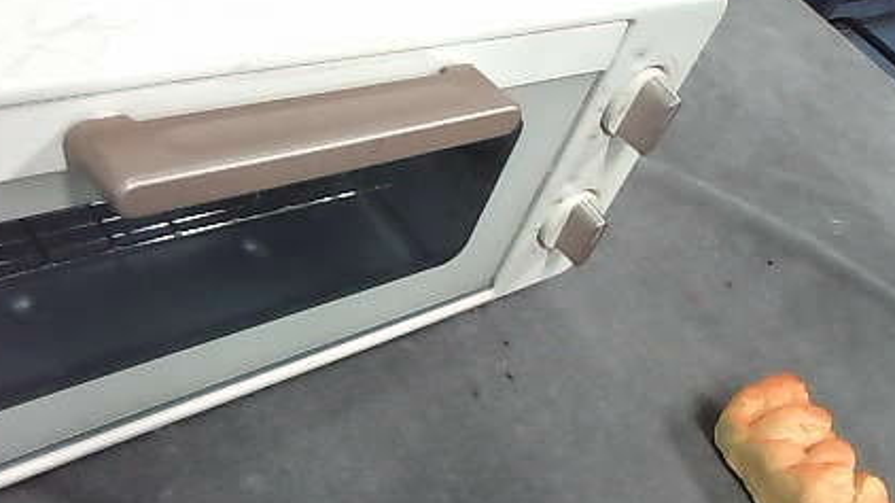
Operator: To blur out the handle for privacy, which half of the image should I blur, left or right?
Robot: left
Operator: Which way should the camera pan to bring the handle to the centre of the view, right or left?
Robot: left
